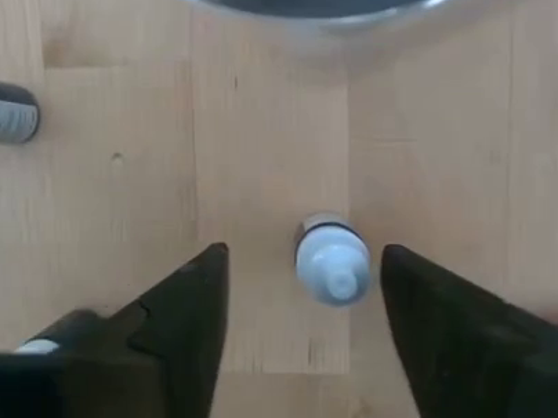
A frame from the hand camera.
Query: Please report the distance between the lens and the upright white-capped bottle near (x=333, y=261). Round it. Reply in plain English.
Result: Relative to the camera, the upright white-capped bottle near (x=333, y=261) sits at a depth of 10 cm.
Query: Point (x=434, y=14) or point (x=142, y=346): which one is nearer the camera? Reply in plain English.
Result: Between point (x=434, y=14) and point (x=142, y=346), the one that comes first in depth is point (x=142, y=346).
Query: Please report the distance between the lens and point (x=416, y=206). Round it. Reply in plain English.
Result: Point (x=416, y=206) has a depth from the camera of 13 cm.
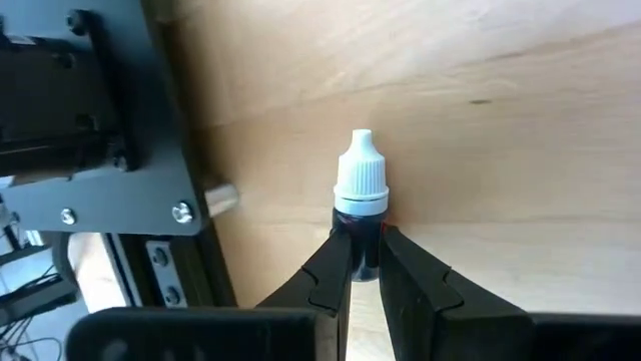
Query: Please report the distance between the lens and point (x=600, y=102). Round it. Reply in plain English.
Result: Relative to the camera, point (x=600, y=102) sits at a depth of 8 cm.
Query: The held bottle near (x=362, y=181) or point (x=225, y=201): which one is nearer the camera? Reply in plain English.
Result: Between the held bottle near (x=362, y=181) and point (x=225, y=201), the one that comes first in depth is the held bottle near (x=362, y=181).
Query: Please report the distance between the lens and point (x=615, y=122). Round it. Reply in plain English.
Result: Point (x=615, y=122) has a depth from the camera of 8 cm.
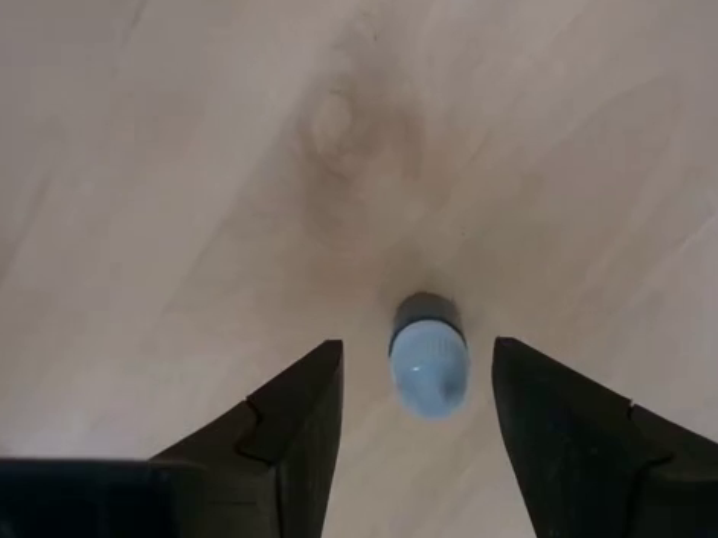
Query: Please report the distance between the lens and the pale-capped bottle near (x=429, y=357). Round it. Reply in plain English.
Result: Relative to the camera, the pale-capped bottle near (x=429, y=357) sits at a depth of 12 cm.
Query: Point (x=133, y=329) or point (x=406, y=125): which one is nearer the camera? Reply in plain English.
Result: Between point (x=133, y=329) and point (x=406, y=125), the one that comes first in depth is point (x=406, y=125).
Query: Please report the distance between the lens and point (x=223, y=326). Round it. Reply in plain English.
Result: Point (x=223, y=326) has a depth from the camera of 14 cm.
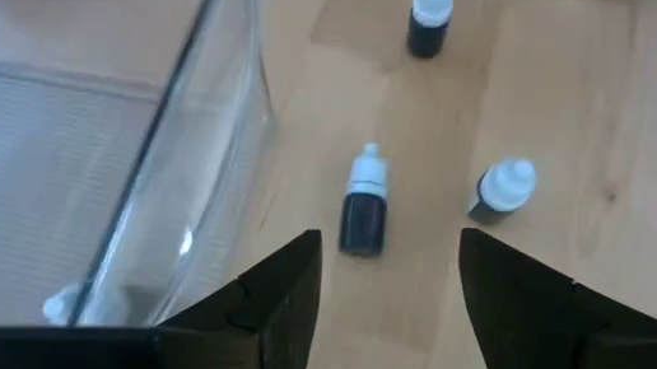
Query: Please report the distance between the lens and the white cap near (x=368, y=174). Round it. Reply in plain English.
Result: Relative to the camera, the white cap near (x=368, y=174) sits at a depth of 17 cm.
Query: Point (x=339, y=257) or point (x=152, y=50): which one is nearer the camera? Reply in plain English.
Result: Between point (x=339, y=257) and point (x=152, y=50), the one that comes first in depth is point (x=339, y=257).
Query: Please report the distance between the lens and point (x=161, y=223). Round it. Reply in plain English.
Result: Point (x=161, y=223) has a depth from the camera of 19 cm.
